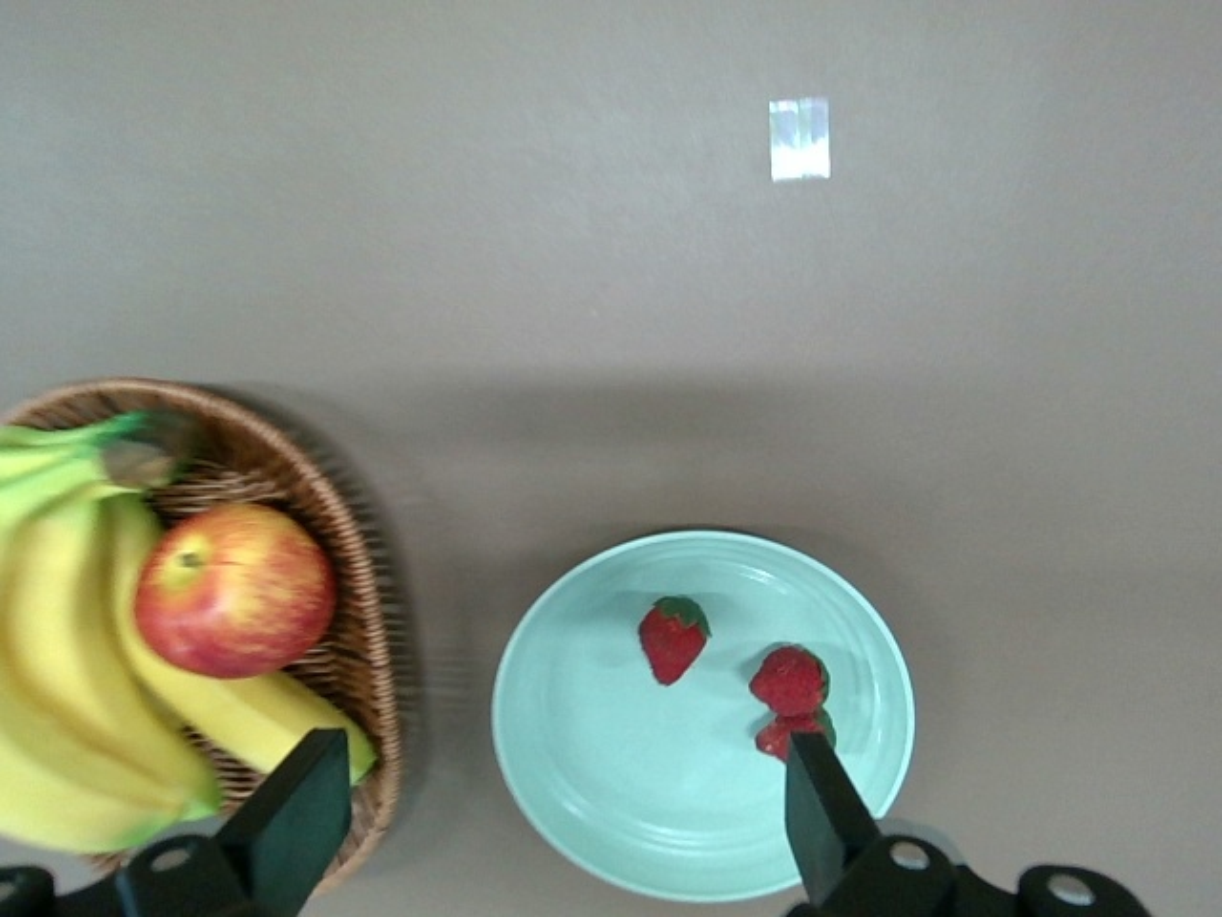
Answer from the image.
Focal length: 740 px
[request] Real-world size check: is the red apple or the strawberry at pixel (673, 631) larger?
[reply] the red apple
[request] Which direction, right or left, gets the strawberry at pixel (673, 631) over to the brown wicker basket at pixel (252, 459)?
[reply] left
[request] For the red apple at pixel (235, 593) to reach the location of the plate at pixel (642, 778), what distances along the camera's left/right, up/down and forward/back are needed? (Unit: centimetres)
[reply] 16.6 cm right, 11.1 cm down, 8.8 cm forward
[request] The strawberry at pixel (673, 631) is the goal: which vertical direction on screen gets the plate at pixel (642, 778) there?
[reply] up
[request] The brown wicker basket at pixel (252, 459) stays where it is. Does the plate at pixel (642, 778) need to move up or down in the image to get there?
[reply] up
